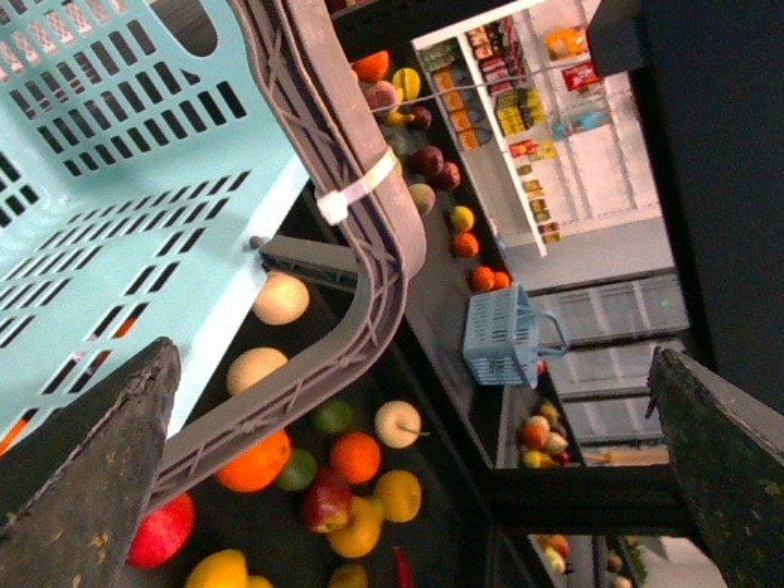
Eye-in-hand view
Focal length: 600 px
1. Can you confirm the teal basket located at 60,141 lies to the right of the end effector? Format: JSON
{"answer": false}
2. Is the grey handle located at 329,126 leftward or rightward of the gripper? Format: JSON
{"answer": "left"}
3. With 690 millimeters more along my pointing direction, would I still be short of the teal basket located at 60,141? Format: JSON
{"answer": false}
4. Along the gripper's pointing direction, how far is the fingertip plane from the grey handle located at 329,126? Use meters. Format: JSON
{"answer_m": 0.088}
